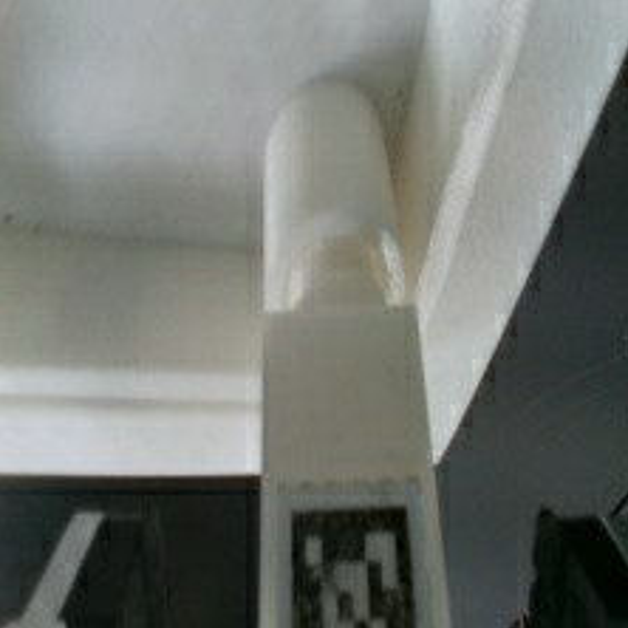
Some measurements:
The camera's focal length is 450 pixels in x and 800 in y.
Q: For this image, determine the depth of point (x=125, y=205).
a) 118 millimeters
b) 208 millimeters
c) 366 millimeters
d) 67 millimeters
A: a) 118 millimeters
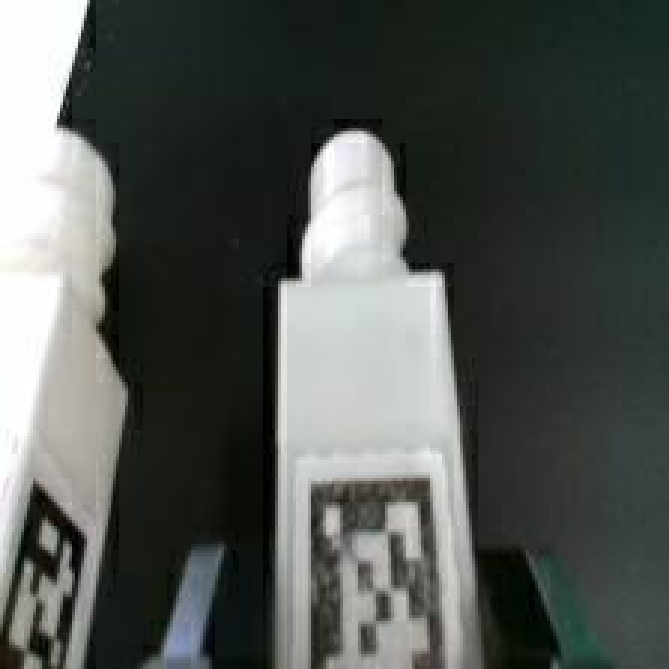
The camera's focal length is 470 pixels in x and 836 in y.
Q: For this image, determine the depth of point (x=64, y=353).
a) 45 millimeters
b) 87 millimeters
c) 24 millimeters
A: b) 87 millimeters
